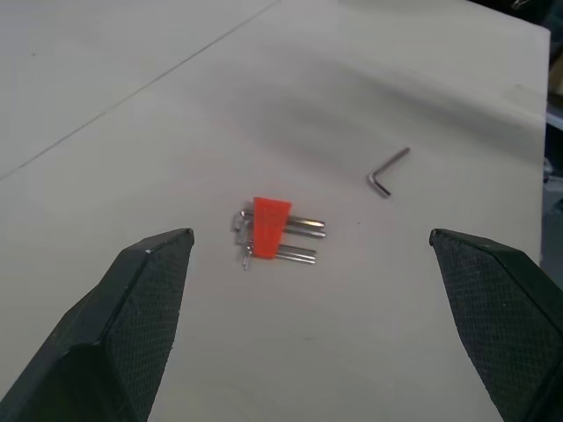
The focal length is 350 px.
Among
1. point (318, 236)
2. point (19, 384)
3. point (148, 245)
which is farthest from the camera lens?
point (318, 236)

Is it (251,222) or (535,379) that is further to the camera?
(251,222)

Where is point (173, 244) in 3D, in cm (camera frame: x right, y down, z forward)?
(-2.7, 0.9, 8.8)

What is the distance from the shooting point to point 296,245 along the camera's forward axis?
0.867 ft

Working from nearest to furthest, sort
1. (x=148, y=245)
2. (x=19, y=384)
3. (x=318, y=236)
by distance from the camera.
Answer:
1. (x=19, y=384)
2. (x=148, y=245)
3. (x=318, y=236)

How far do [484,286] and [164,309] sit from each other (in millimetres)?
73

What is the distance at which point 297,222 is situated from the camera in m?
0.27

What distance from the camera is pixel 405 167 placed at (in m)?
0.34

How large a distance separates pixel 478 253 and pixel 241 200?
0.22 meters

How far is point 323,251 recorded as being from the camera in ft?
0.86

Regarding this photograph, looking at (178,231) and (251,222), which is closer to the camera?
(178,231)

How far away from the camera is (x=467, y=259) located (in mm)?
85

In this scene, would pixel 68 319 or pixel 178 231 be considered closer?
pixel 68 319

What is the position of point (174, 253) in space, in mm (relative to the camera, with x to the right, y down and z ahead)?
(-27, 11, 89)

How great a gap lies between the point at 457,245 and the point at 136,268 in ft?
0.25

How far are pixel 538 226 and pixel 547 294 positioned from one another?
0.32 meters

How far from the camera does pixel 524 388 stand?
64 millimetres

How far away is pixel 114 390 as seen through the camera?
0.197 feet

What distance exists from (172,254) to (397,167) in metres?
0.29

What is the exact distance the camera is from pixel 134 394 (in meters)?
0.07

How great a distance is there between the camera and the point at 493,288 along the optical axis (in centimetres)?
7.5

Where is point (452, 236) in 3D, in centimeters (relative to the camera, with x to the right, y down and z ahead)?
(4.5, 0.7, 9.2)

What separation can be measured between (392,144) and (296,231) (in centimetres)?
15.9
